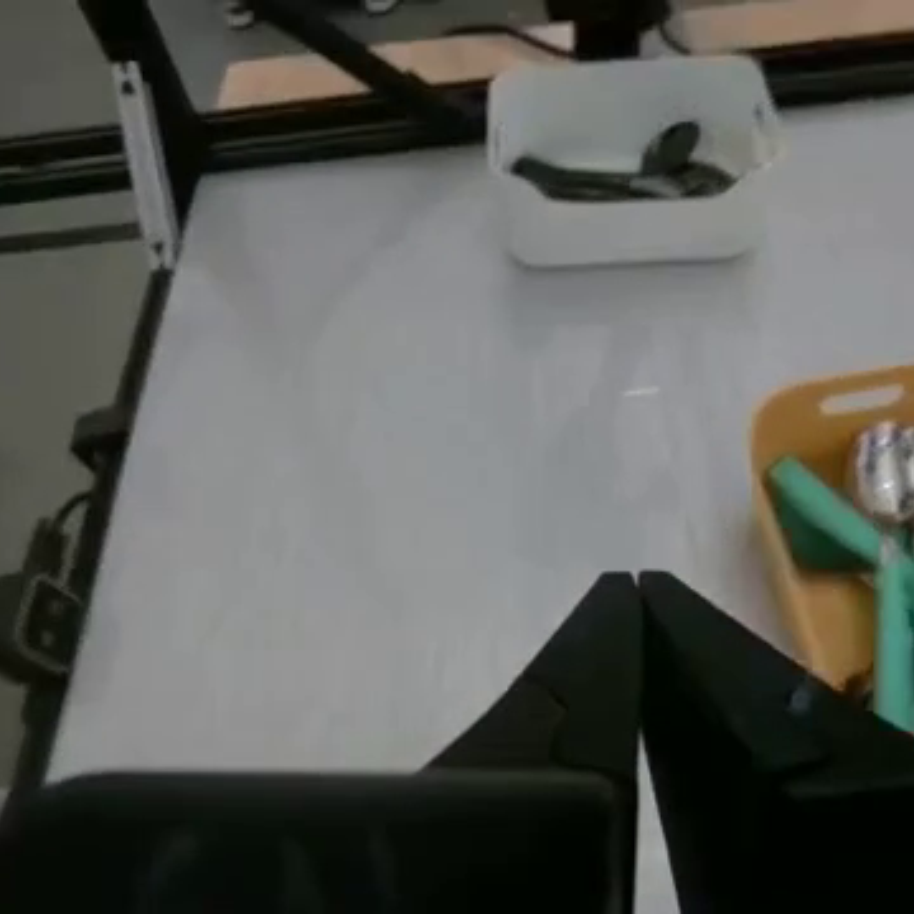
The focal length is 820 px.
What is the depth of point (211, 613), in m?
0.46
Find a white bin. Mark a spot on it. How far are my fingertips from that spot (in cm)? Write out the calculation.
Where the fingertips would meet: pixel (631, 600), depth ≈ 10.9 cm
White bin: pixel (580, 115), depth ≈ 63.1 cm
Ahead = object depth - fingertip depth = 63.1 - 10.9 = 52.2 cm
Right of the fingertips ≈ 1.2 cm
Down from the fingertips ≈ -28.4 cm
Straight-line distance = √(ahead² + right² + down²) = √(52.2² + 1.2² + (-28.4)²) = 59.4 cm
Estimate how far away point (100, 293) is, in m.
1.86
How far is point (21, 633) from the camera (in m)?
0.41
